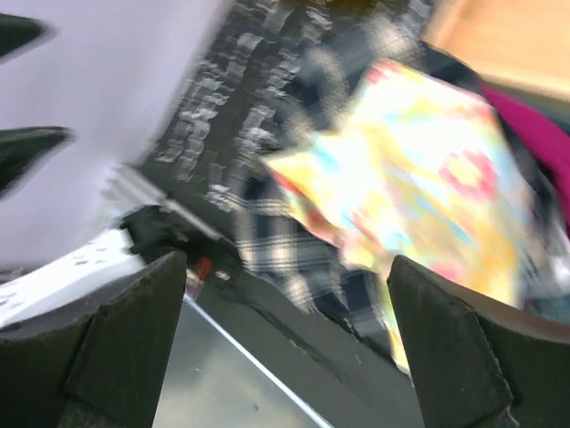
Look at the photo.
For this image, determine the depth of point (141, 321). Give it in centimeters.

11cm

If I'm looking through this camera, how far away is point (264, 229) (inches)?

17in

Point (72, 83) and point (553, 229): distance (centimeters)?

75cm

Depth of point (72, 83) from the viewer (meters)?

0.64m

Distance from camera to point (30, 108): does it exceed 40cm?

yes

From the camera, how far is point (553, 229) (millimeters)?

325mm

